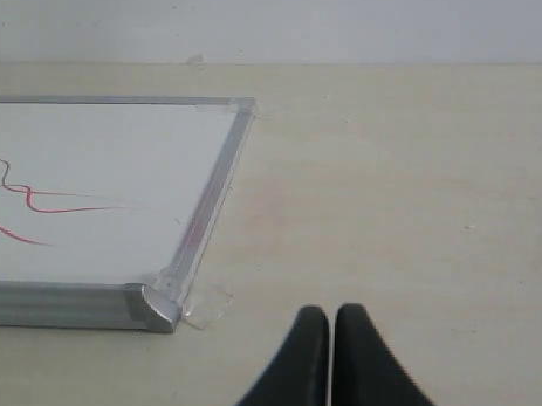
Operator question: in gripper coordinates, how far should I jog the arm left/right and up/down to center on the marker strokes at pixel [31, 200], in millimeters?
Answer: 222 mm to the left, then 84 mm down
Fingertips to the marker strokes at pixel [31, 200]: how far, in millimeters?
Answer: about 385 mm
